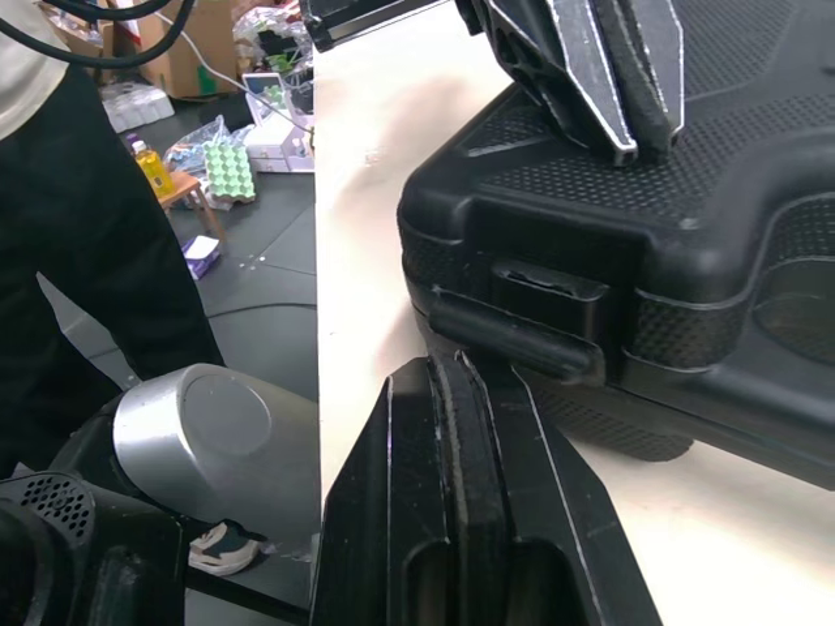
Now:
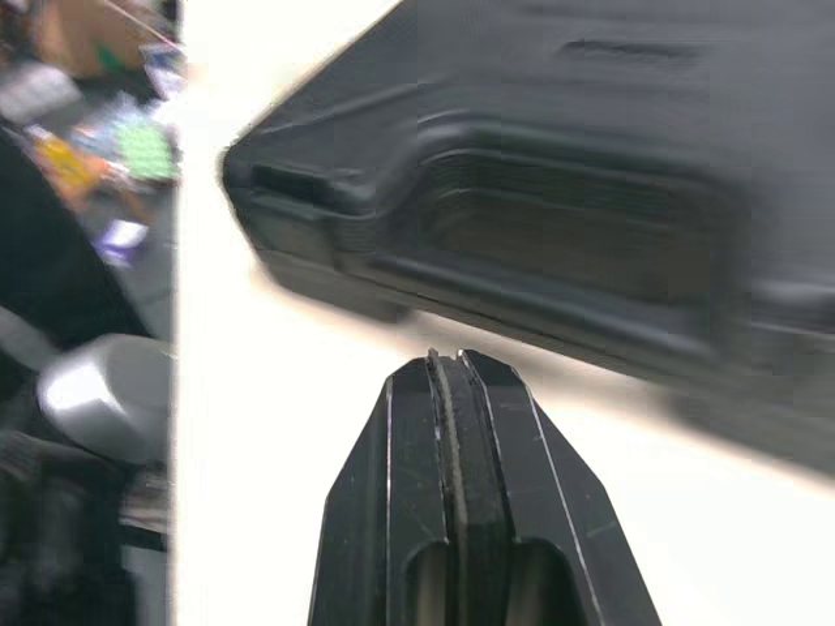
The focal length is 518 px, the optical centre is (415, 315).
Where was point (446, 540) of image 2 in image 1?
on the gripper
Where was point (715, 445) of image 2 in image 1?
out of view
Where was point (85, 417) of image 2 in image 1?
[153, 460]
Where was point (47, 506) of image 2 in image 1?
[97, 579]
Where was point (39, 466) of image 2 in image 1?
[92, 522]
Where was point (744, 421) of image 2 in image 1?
out of view
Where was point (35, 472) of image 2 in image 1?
[87, 531]
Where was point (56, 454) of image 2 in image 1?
[116, 507]
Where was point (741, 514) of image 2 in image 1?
out of view
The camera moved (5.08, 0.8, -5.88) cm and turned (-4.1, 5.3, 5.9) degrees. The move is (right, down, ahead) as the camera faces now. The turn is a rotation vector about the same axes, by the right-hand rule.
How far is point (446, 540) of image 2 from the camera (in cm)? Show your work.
In image 1: it moves with the camera, so can't triangulate
Depth: about 5.7 cm
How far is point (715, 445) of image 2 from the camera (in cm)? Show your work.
In image 1: out of view, so can't triangulate
Depth: about 13.6 cm
